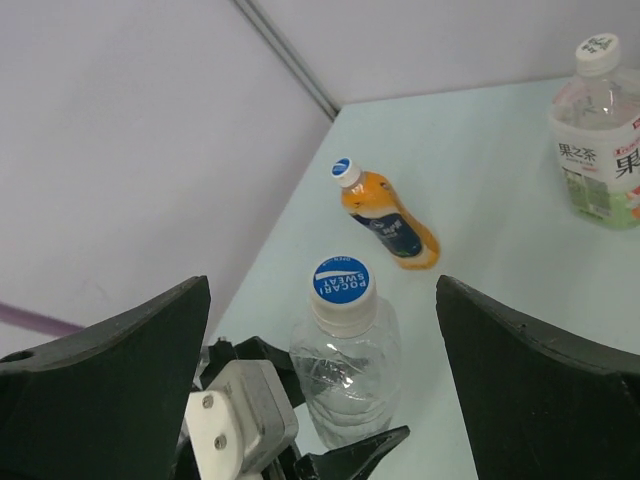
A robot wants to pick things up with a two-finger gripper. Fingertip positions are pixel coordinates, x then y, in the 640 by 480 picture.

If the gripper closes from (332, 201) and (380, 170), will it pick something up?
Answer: Yes

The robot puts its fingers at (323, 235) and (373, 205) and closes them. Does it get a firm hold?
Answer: No

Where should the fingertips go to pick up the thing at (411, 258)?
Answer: [[335, 209], [380, 160]]

